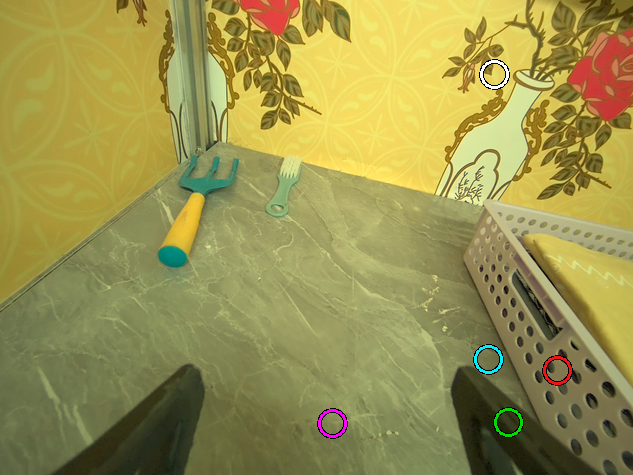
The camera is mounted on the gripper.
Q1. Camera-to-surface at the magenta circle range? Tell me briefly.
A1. Estimated at 7.4 inches.

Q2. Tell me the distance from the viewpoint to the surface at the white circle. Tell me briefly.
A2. Estimated at 16.0 inches.

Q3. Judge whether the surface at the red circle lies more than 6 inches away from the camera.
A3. yep

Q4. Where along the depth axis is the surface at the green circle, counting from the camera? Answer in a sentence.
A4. It's 2.7 inches away.

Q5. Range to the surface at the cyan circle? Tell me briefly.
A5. Looks like 9.7 inches.

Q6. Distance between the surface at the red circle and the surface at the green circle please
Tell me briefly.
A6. About 7.6 inches apart.

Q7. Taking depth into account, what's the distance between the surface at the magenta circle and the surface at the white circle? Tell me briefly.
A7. About 19.9 inches apart.

